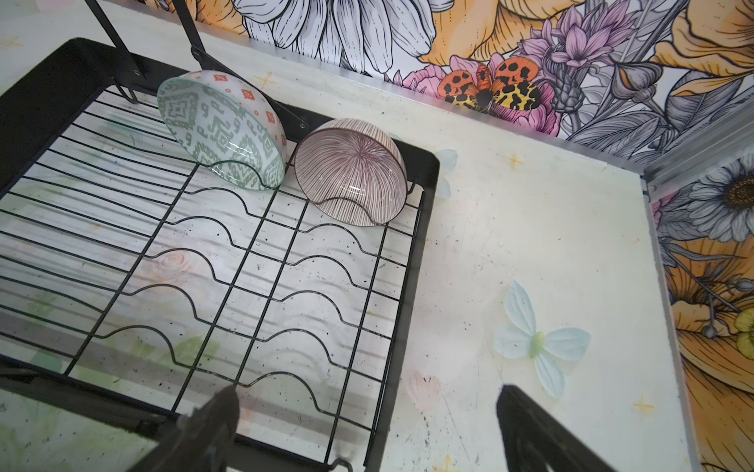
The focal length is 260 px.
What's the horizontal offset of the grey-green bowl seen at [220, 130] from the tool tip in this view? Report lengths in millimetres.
159mm to the left
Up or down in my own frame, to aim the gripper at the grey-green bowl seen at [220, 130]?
up
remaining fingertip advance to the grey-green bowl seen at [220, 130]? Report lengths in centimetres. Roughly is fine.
25cm
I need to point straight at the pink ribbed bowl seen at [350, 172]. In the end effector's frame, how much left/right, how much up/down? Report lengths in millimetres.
18mm to the left; 26mm up
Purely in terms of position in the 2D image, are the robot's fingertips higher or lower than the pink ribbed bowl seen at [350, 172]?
lower
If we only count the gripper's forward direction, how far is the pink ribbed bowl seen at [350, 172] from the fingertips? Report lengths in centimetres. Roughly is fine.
24cm
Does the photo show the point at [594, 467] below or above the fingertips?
below
